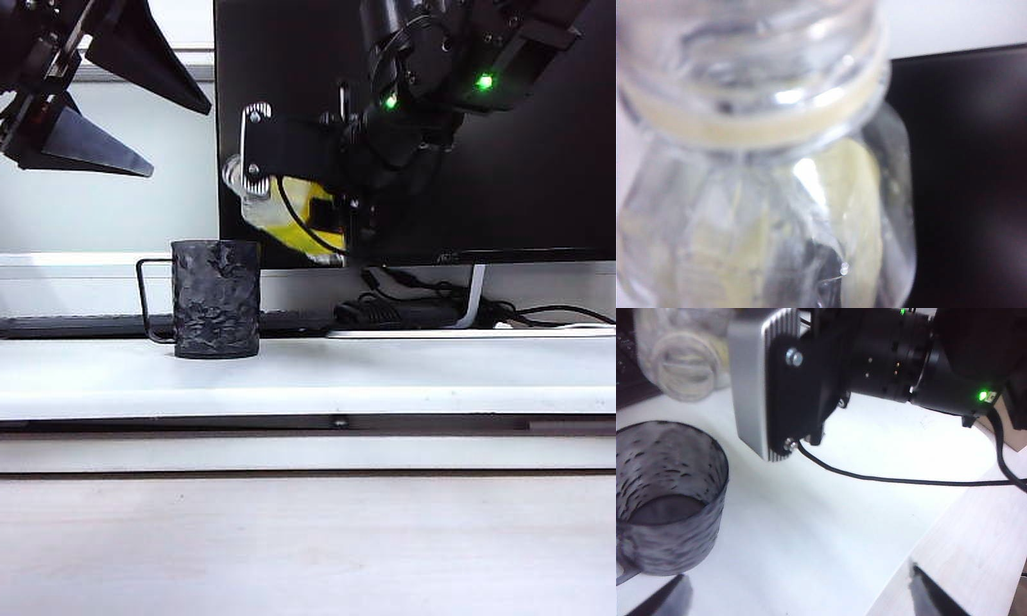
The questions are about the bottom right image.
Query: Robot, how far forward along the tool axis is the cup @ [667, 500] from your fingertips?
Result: 14.7 centimeters
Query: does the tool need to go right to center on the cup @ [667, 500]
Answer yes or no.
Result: no
